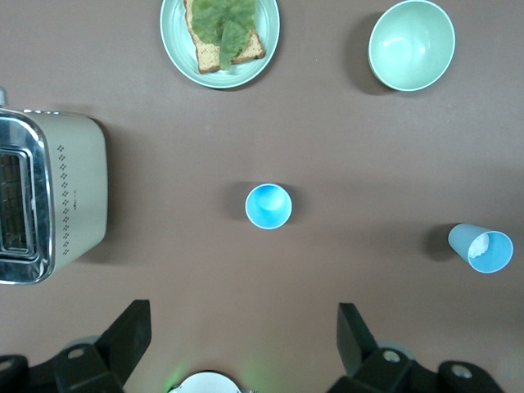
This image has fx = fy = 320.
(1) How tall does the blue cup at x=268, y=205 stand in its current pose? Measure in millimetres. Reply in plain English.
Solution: It's 56 millimeters tall.
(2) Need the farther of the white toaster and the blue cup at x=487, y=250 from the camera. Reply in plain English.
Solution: The blue cup is further.
